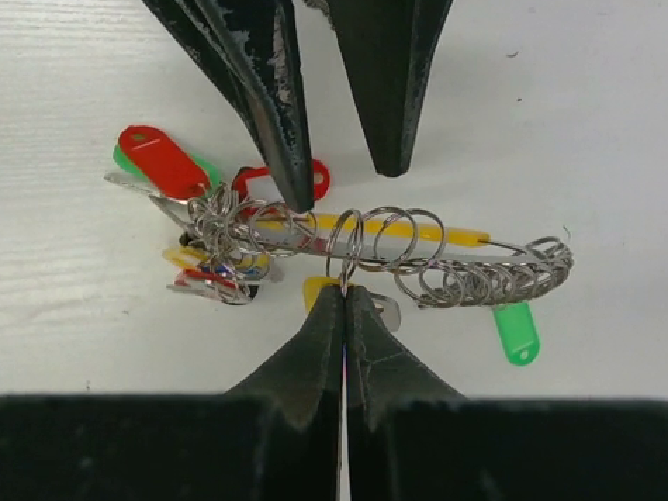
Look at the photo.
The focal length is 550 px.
> After rotating the image a quarter turn to the left, would the green-tagged key @ (514,320) sit above or below the red tag @ (153,154)?
above
> Would moving the gripper leftward in the image take it from the red tag @ (153,154) toward the green-tagged key @ (514,320)?
no
> In image coordinates where y increases downward, which object has the bigger y value: the red tag @ (153,154) or the green-tagged key @ (514,320)?
the green-tagged key
